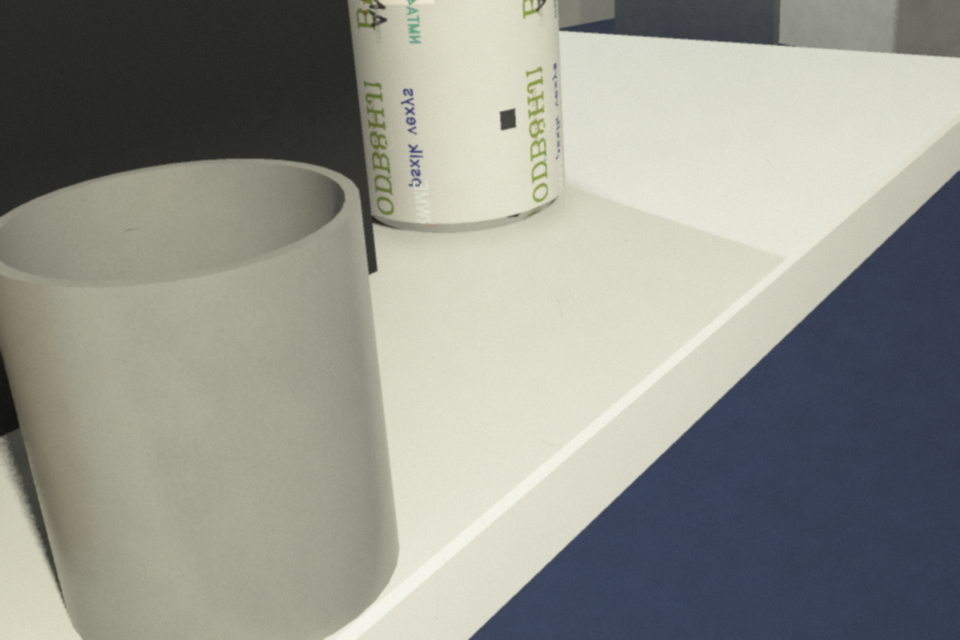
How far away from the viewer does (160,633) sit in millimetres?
247

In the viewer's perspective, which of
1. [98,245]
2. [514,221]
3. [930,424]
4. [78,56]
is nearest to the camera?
[98,245]

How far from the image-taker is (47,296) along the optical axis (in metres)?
0.219

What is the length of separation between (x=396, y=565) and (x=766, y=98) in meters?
0.423

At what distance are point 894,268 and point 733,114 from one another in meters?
1.706

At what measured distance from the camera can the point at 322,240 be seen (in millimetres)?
231

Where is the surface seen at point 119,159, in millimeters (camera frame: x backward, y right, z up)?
(-357, -105, 47)

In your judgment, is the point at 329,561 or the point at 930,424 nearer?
the point at 329,561

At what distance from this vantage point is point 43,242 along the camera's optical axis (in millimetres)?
265

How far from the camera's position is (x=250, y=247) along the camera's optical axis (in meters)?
0.289

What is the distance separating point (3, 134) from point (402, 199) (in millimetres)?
173

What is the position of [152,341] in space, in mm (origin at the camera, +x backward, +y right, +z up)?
(-219, -59, -4)

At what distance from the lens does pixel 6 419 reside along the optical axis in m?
0.350

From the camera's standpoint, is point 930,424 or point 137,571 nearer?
point 137,571

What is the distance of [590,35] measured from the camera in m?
0.803

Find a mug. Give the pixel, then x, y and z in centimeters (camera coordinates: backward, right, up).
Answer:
(202, 399), at (-22.6, -5.1, -1.5)

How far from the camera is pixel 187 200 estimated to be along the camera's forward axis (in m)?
0.285

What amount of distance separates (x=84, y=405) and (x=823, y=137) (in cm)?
41.7
